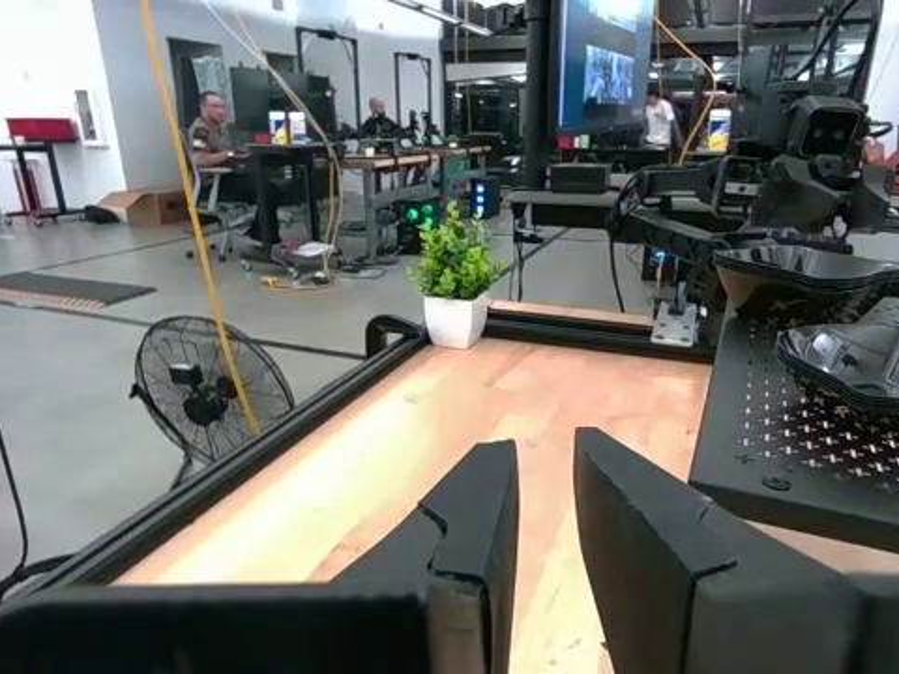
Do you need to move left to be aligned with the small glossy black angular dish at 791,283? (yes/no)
no
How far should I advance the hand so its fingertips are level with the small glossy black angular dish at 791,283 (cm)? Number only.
26.7
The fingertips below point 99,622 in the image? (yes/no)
no
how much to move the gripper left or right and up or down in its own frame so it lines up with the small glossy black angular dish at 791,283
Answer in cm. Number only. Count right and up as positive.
[17.9, -3.7]
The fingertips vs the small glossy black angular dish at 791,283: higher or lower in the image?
lower
